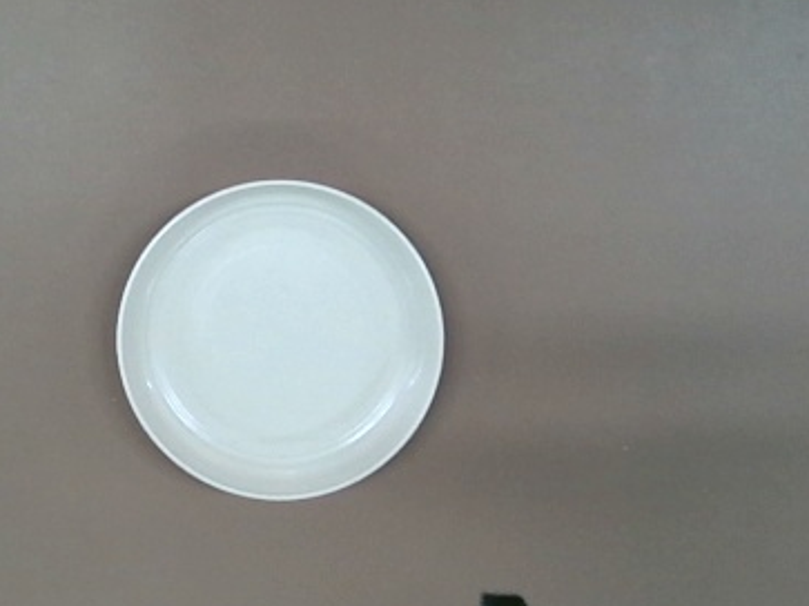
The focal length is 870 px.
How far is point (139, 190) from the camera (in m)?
0.535
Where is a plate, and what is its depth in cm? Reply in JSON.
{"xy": [279, 313], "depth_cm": 53.9}
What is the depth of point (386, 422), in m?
0.544
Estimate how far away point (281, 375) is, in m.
0.544
